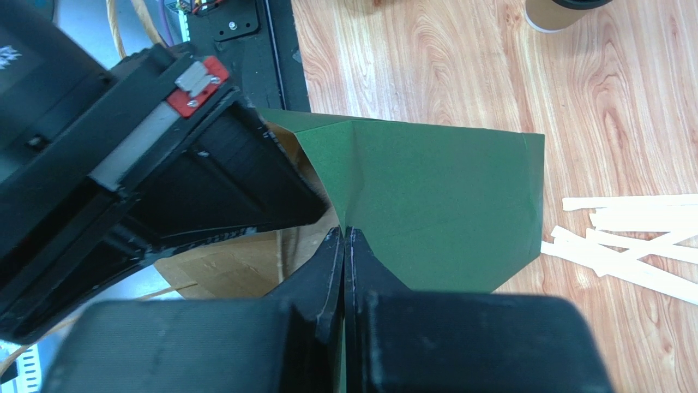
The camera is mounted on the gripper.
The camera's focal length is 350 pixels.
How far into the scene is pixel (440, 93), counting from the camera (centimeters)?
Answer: 45.1
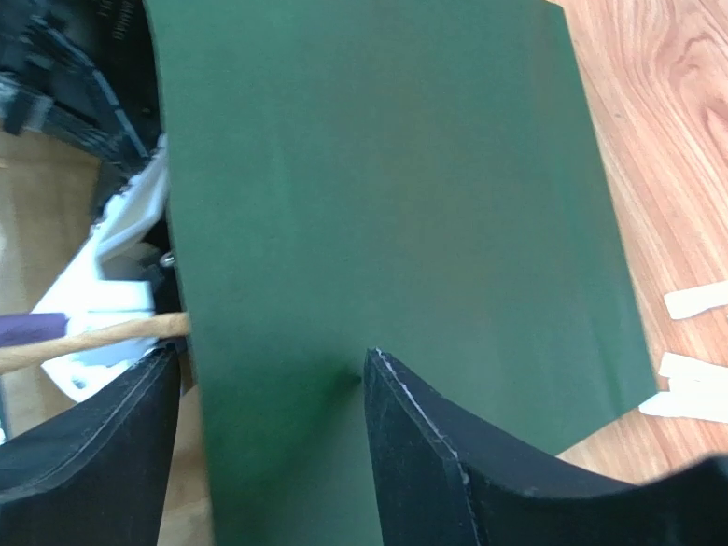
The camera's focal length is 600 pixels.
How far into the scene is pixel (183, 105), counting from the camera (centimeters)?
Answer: 13.7
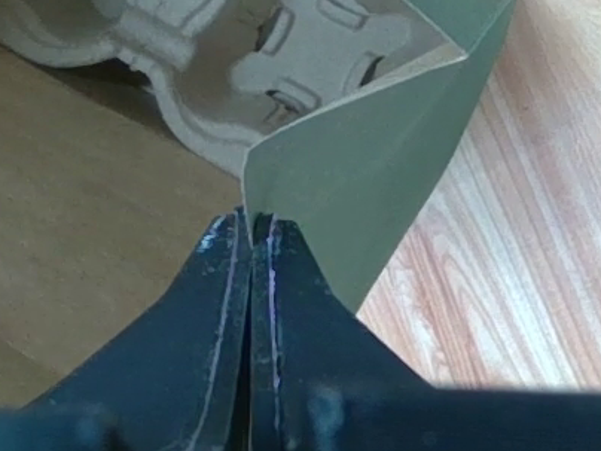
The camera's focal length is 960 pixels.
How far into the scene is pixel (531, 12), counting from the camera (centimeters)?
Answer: 36.6
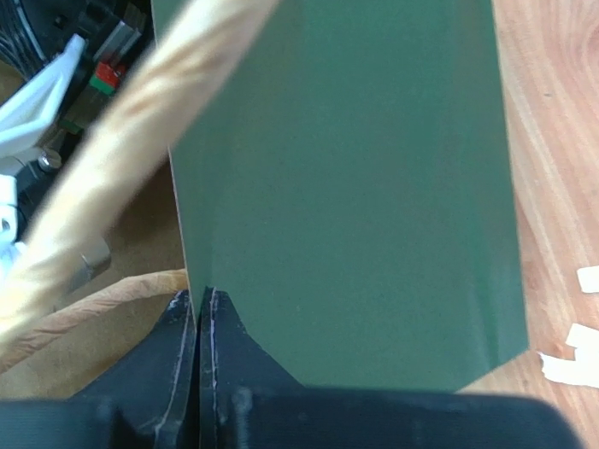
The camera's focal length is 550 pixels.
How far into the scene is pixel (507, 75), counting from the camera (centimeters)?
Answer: 39.2
